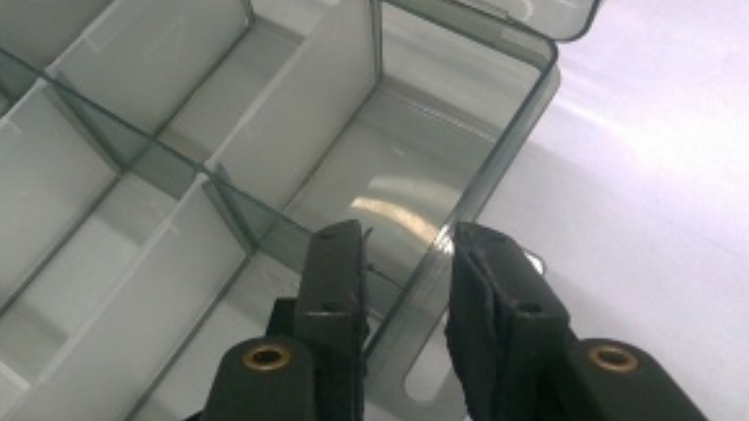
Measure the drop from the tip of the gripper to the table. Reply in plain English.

The tips are 3.2cm up.

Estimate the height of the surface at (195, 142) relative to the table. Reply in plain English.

Its height is 0.0cm.

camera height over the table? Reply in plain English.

It's 13.9cm up.

